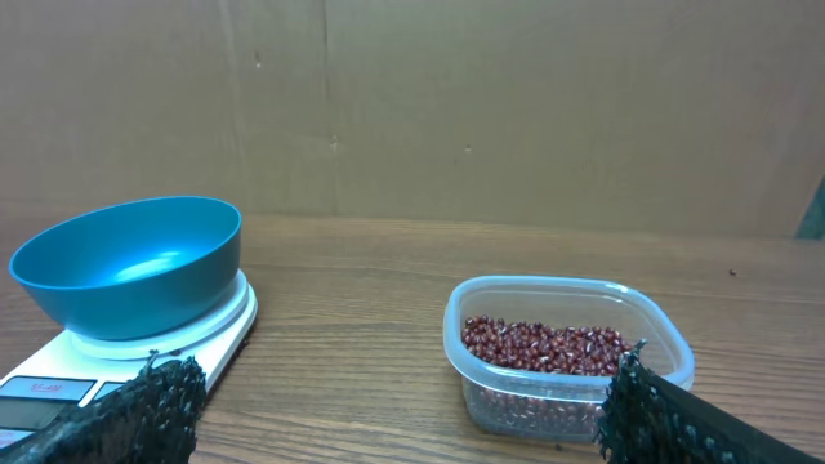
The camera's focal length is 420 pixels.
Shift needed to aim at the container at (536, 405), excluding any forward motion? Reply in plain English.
Move the gripper 79 millimeters right and 136 millimeters down.
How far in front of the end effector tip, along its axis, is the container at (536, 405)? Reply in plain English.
I'd say 120 millimeters.
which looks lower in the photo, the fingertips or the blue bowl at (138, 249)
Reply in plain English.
In the photo, the fingertips appear lower than the blue bowl at (138, 249).
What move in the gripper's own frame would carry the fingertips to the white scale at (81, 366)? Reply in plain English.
Measured from the fingertips in gripper coordinates, the white scale at (81, 366) lies 254 millimeters left, 158 millimeters down and 174 millimeters forward.
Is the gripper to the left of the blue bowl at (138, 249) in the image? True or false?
False
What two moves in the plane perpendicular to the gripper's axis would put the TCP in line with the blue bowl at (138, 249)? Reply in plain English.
To center the blue bowl at (138, 249) on the tool axis, the gripper moves 272 millimeters left and 118 millimeters down.
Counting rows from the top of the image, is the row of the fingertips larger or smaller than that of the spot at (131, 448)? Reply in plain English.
The row number is smaller for the fingertips.
